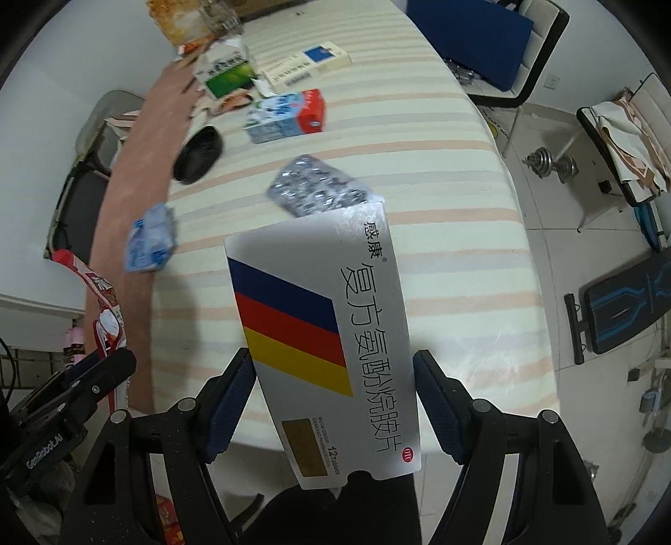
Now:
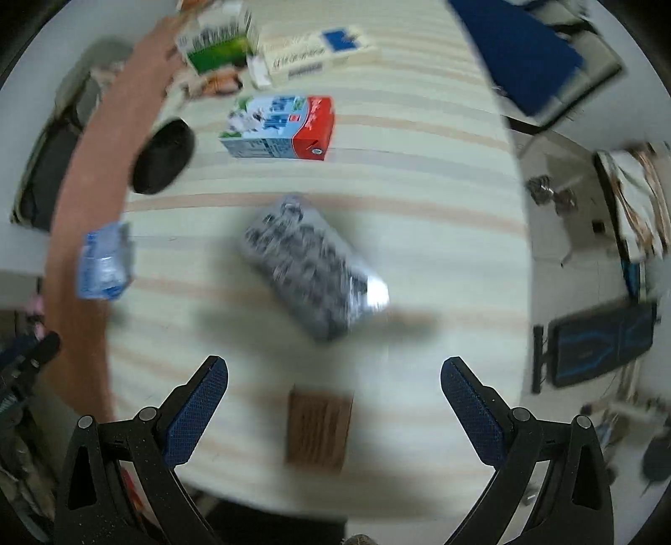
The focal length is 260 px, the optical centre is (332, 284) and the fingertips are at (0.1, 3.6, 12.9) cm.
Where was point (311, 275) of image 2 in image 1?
[323, 199]
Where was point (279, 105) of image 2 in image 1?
[283, 100]
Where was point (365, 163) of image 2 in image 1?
[353, 127]
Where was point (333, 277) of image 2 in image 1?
[340, 197]
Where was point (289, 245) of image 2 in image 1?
[304, 184]
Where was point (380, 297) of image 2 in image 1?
[377, 202]
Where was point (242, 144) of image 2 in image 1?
[261, 129]
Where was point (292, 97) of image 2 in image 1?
[291, 94]
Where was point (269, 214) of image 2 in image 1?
[286, 170]
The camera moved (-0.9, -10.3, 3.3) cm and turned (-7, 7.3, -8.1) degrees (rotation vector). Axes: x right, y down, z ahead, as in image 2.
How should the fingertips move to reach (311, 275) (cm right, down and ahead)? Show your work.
Same point in image 1: (323, 199)
Lens distortion: small
Corrected for the turn = (323, 199) rotated by (7, -7.3, 8.1) degrees = (304, 158)
Shift in y = 158 − 275 = -117 px
Pixels from centre = 158 − 284 = -126 px
Depth = (focal length × move down − pixels from centre × move ahead) ÷ shift = (260 × (-10.3) − (-126) × 3.3) ÷ (-117) = (-2678 − (-415.8)) ÷ (-117) = -2262.2 ÷ (-117) = 19.3 cm
Right of the camera = (x − centre x) × depth ÷ focal length = (311 − 332) × 19.3 ÷ 260 = -1.6 cm
Down from the camera = (y − centre y) × depth ÷ focal length = (275 − 284) × 19.3 ÷ 260 = -0.7 cm
From the fingertips = (right, down, depth) − fingertips = (-1.6, -0.7, 19.3) − (0.1, 3.6, 12.9) = (-1.7, -4.3, 6.4) cm
Between the fingers? no
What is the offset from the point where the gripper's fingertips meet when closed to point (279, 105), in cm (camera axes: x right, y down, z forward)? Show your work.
Same point in image 1: (283, 100)
Lens distortion: too large to triangulate
Depth ≈ 17.8 cm
Right of the camera ≈ -4.5 cm
Down from the camera ≈ -15.2 cm
From the fingertips = (right, down, depth) − fingertips = (-4.5, -15.2, 17.8) − (0.1, 3.6, 12.9) = (-4.6, -18.8, 4.9) cm
Between the fingers? no
